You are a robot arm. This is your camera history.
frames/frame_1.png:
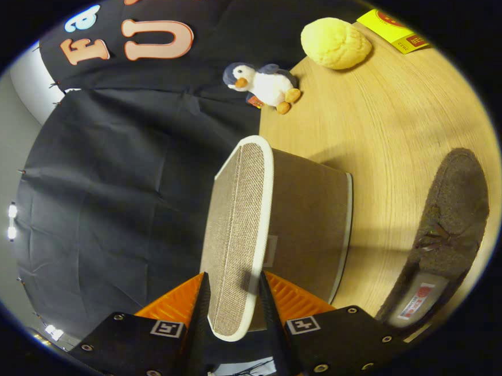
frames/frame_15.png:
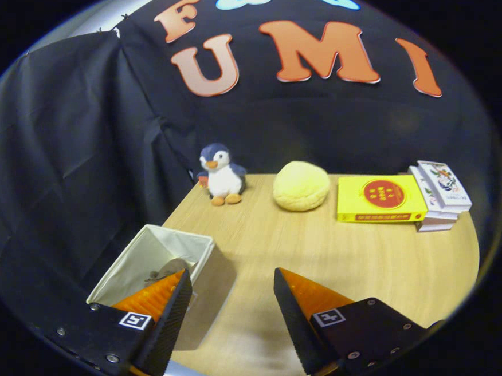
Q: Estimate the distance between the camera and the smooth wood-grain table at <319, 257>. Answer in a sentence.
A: The estimated depth of the smooth wood-grain table at <319, 257> from the camera is 388 mm.
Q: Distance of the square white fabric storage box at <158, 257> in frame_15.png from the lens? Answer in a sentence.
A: The scene depth at the square white fabric storage box at <158, 257> in frame_15.png is 384 mm.
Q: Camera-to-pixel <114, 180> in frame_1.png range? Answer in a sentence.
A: Pixel <114, 180> in frame_1.png lies at roughly 756 mm from the camera.
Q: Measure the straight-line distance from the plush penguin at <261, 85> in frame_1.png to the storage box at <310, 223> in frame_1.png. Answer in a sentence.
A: Measured in 3D, the distance from the plush penguin at <261, 85> in frame_1.png to the storage box at <310, 223> in frame_1.png is 444 mm.
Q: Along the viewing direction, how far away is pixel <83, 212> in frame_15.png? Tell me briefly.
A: The depth of pixel <83, 212> in frame_15.png is 591 mm.
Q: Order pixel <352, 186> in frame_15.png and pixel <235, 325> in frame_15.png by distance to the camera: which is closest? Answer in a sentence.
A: For pixel <352, 186> in frame_15.png versus pixel <235, 325> in frame_15.png, closer to the camera is pixel <235, 325> in frame_15.png.
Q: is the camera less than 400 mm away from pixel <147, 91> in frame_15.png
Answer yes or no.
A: No.
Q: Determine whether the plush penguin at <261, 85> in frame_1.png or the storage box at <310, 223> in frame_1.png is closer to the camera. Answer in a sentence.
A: Of the plush penguin at <261, 85> in frame_1.png and the storage box at <310, 223> in frame_1.png, the one in front from the camera's view is the storage box.
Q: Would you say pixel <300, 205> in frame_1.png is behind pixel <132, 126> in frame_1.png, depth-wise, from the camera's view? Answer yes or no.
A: No.
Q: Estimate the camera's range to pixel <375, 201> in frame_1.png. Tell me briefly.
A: The depth of pixel <375, 201> in frame_1.png is 248 mm.
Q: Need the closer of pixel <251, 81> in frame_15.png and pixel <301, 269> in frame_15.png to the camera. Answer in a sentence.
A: For pixel <251, 81> in frame_15.png versus pixel <301, 269> in frame_15.png, closer to the camera is pixel <301, 269> in frame_15.png.
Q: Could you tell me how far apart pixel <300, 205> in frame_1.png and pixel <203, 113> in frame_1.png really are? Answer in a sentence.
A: The real-world distance between pixel <300, 205> in frame_1.png and pixel <203, 113> in frame_1.png is approximately 902 mm.
